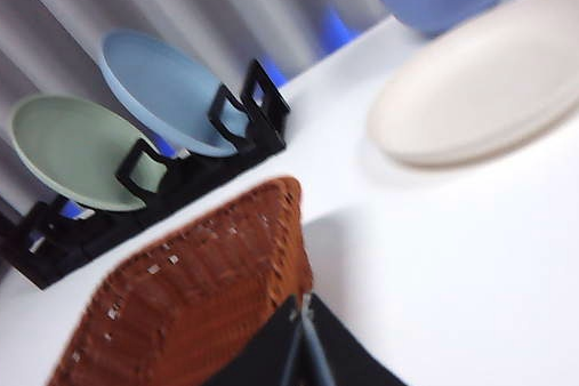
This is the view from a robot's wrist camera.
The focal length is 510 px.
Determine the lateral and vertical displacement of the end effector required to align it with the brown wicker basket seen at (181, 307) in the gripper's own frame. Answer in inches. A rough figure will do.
left by 4, down by 6
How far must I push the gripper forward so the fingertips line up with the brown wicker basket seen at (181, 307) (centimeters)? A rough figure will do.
25
